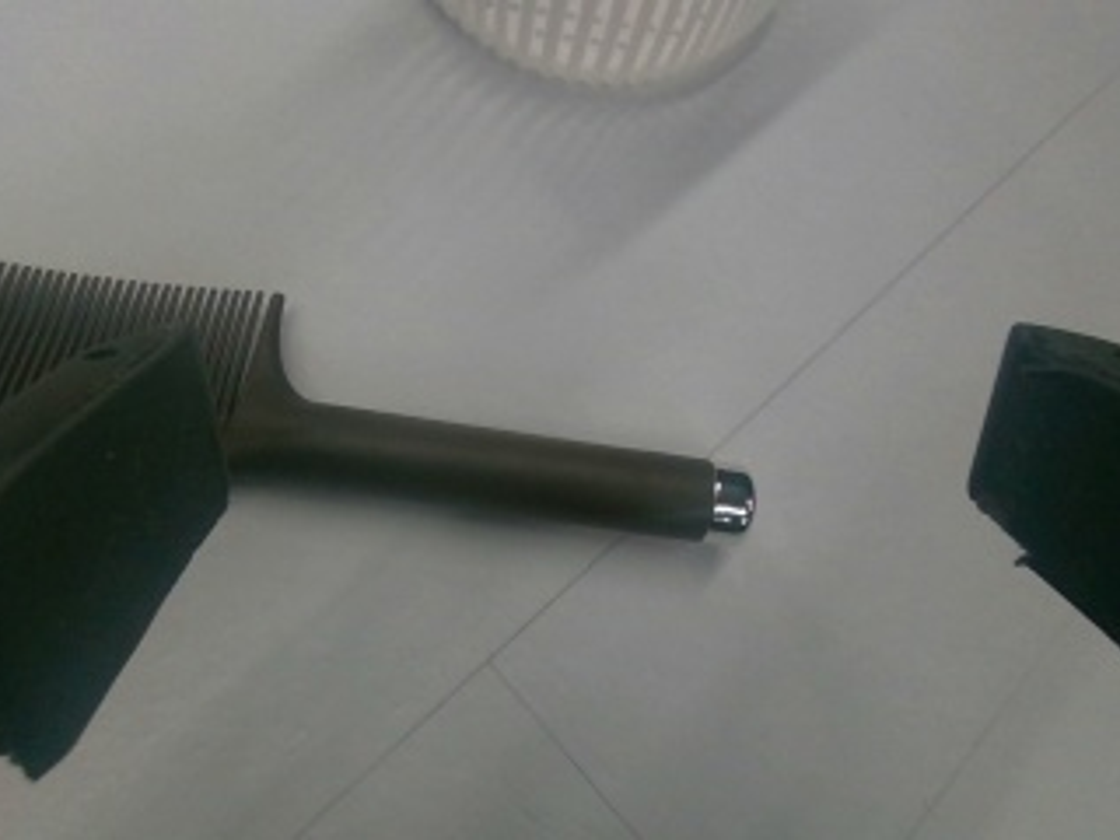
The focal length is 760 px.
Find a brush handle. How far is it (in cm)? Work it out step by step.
Location: (323, 446)
Endpoints: (483, 505), (494, 432)
Size in pixels = √((494 − 483)² + (505 − 432)²) = 74 px
Real size ≈ 1.6 cm
Depth = focal length × real size ÷ size in pixels = 760 × 1.6 ÷ 74 = 16.4 cm
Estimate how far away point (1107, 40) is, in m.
0.26
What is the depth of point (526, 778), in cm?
16.1
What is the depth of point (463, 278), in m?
0.19
